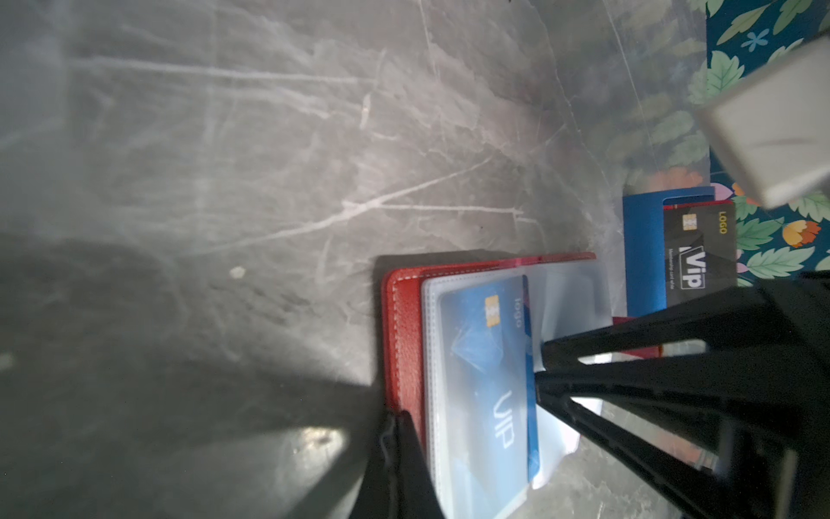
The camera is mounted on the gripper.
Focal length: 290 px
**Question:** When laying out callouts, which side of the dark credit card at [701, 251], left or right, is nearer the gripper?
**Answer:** Left.

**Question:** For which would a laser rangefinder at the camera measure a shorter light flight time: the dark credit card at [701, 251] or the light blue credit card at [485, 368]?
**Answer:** The light blue credit card.

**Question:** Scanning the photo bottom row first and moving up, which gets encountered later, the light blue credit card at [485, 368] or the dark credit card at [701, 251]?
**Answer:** The dark credit card.

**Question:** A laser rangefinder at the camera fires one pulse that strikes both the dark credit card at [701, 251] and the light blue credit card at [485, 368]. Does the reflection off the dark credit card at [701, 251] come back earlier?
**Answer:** No.

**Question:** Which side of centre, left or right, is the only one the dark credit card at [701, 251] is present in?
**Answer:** Right.

